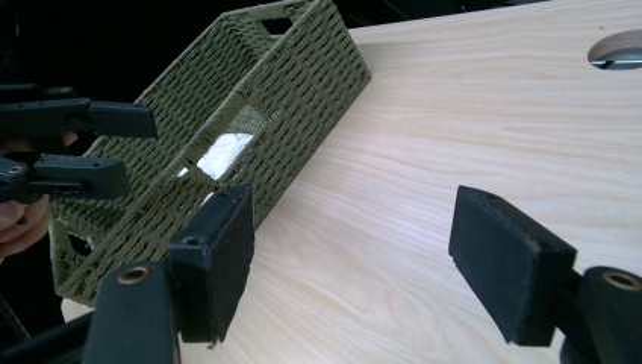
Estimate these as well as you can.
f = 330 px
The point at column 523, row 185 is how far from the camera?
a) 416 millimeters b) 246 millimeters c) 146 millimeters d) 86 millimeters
b
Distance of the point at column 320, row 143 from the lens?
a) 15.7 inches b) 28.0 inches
a
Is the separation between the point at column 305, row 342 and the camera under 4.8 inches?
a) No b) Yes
a
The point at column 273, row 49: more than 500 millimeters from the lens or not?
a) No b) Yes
a
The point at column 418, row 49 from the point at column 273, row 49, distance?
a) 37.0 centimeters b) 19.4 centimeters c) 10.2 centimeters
b
